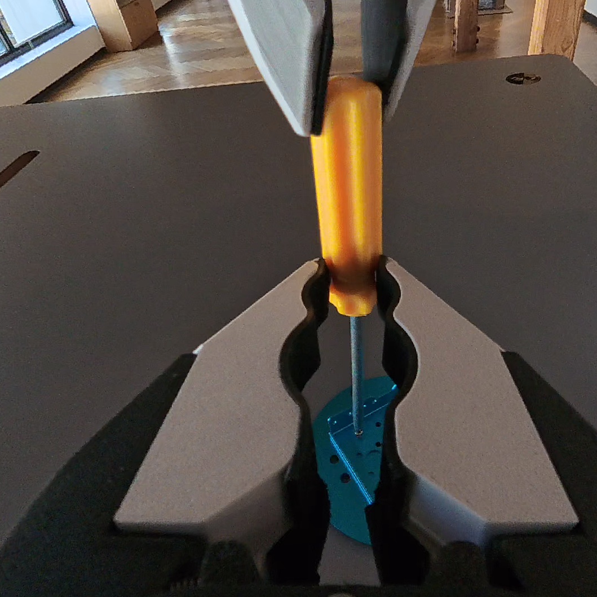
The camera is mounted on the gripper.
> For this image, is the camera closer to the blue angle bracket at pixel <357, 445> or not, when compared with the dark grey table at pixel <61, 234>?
Yes
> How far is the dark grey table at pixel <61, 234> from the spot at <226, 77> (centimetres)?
I'd say 434.5 centimetres.
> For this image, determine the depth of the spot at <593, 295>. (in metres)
The depth is 0.233 metres.
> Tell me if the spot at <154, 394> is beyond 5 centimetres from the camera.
Yes
